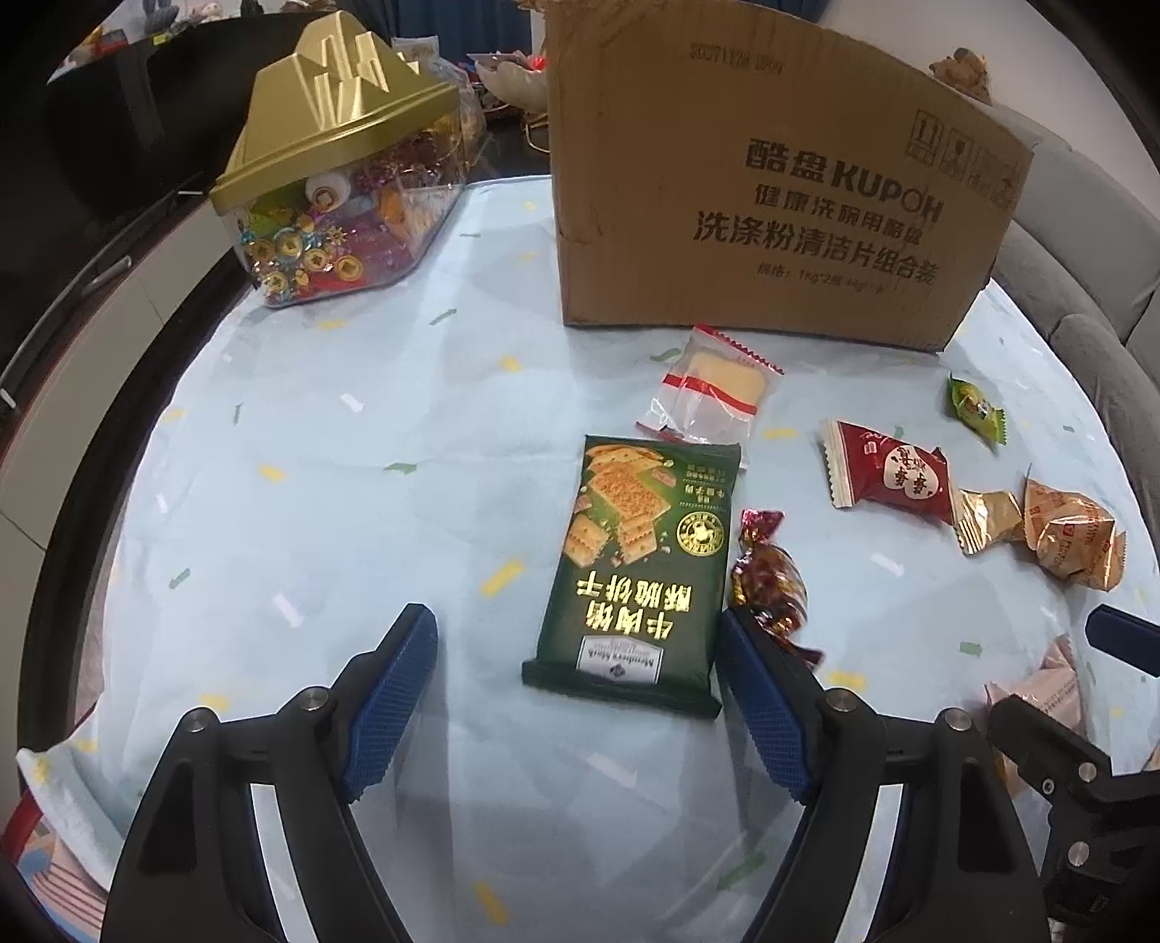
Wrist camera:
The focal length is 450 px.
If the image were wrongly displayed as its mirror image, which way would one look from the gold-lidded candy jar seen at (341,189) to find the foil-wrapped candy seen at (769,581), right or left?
left
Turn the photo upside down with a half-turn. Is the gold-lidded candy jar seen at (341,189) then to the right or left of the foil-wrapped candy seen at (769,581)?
right
